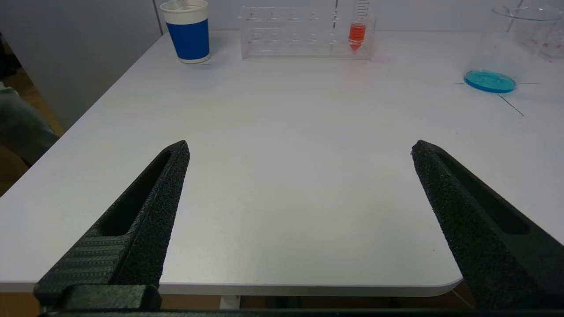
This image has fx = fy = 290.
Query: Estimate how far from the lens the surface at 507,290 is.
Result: Estimated at 6.8 cm.
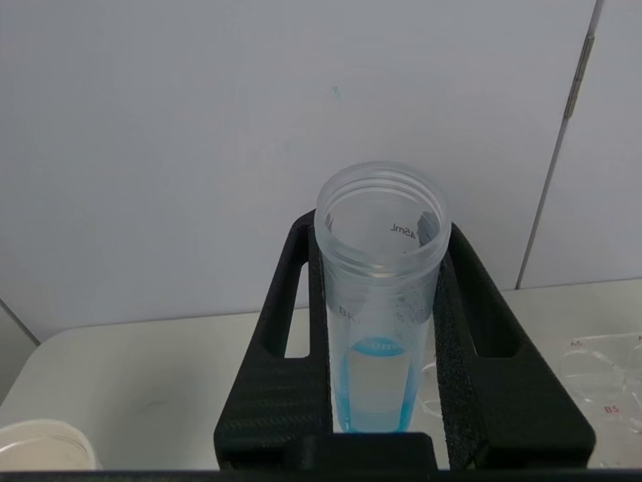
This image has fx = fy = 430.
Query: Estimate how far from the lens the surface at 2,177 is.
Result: Estimated at 28.2 cm.
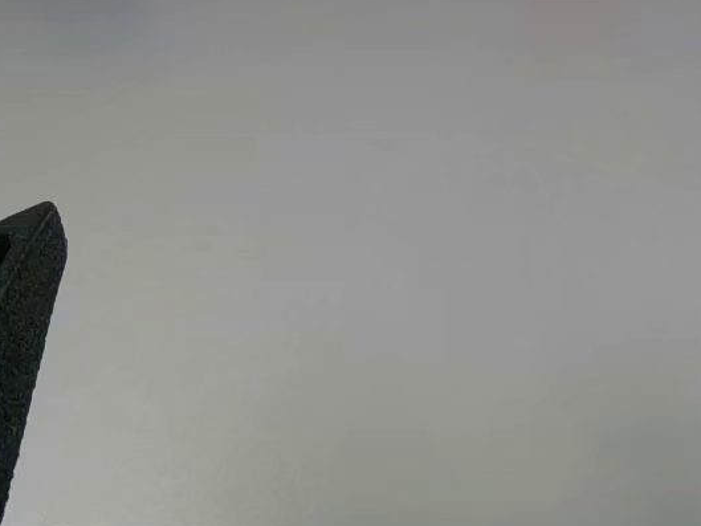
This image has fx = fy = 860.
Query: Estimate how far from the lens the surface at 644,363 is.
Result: Estimated at 28.0 cm.
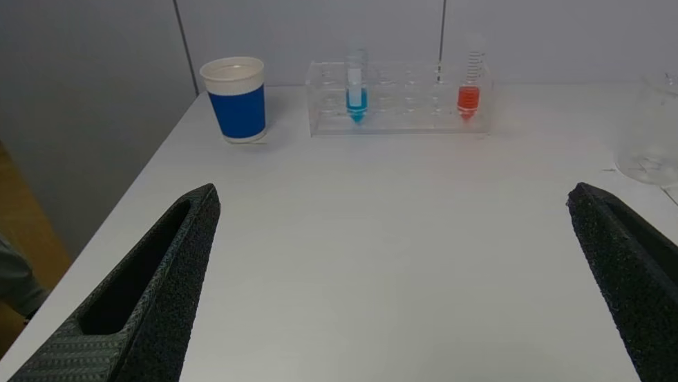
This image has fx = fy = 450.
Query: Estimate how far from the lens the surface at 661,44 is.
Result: Estimated at 67.8 cm.
